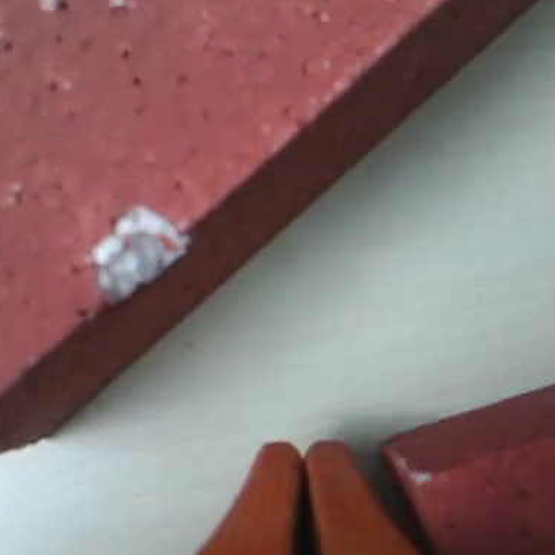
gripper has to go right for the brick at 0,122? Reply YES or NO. NO
